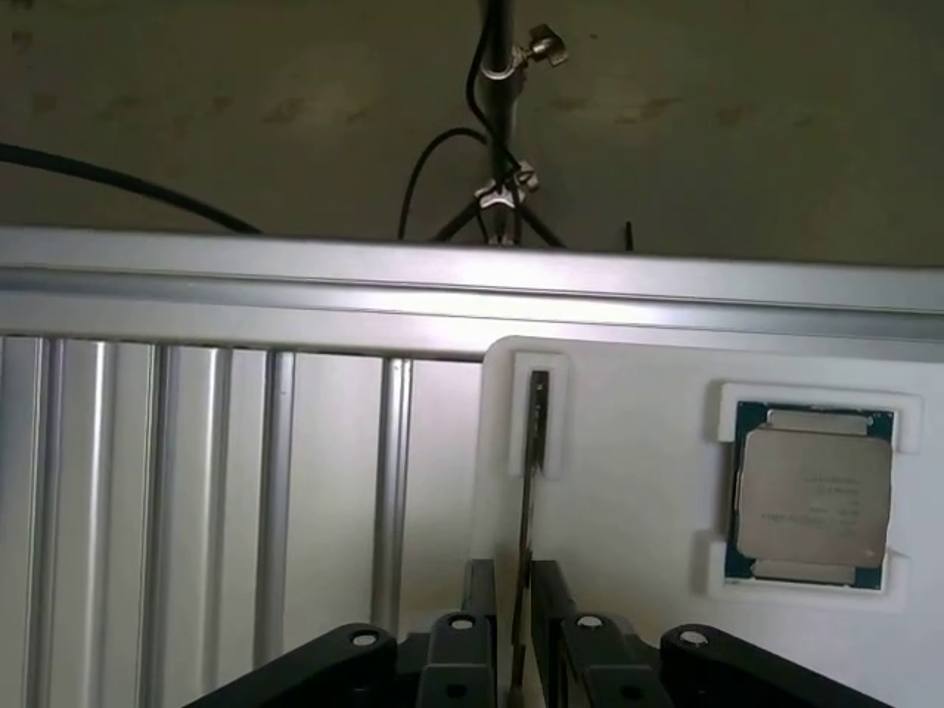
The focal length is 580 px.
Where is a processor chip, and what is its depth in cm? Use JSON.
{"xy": [811, 509], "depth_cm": 16.6}
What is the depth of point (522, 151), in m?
1.056
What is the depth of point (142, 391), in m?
0.197
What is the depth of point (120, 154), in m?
1.090
